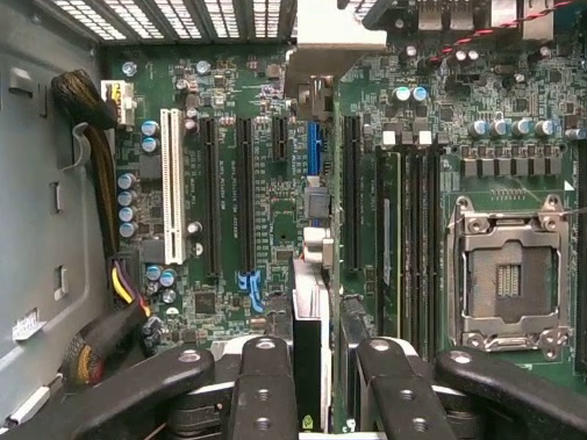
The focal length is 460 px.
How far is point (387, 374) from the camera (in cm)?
9.4
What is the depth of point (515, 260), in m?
0.27
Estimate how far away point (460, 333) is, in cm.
27.3
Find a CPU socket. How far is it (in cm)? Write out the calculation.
Location: (509, 282)
Endpoints: (506, 212), (509, 349)
Span in pixels = √((509 - 506)² + (349 - 212)²) = 137 px
Physical span ≈ 8.3 cm
Depth = focal length × physical span / span in pixels = 460 × 8.3 / 137 = 27.9 cm
